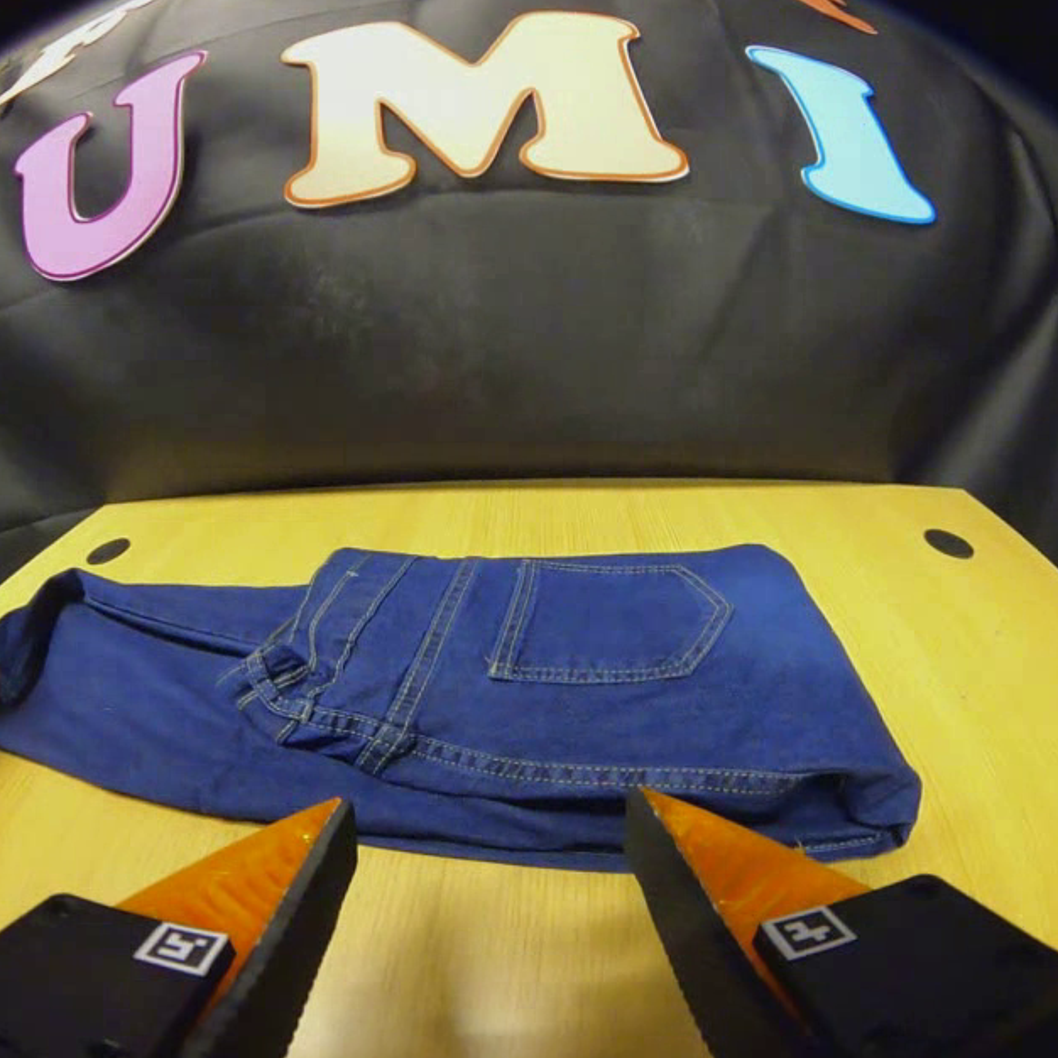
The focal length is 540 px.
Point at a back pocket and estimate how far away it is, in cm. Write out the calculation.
Position in the image: (612, 624)
Opposite edges: (504, 620), (722, 628)
Size in pixels = sqrt((722 - 504)^2 + (628 - 620)^2) = 218 px
Physical size ≈ 12.2 cm
Depth = focal length * physical size / size in pixels = 540 * 12.2 / 218 = 30.2 cm
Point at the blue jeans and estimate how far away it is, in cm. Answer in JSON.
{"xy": [470, 692], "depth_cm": 26.1}
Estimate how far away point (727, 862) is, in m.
0.095
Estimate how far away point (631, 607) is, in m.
0.302
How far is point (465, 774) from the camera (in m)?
0.232
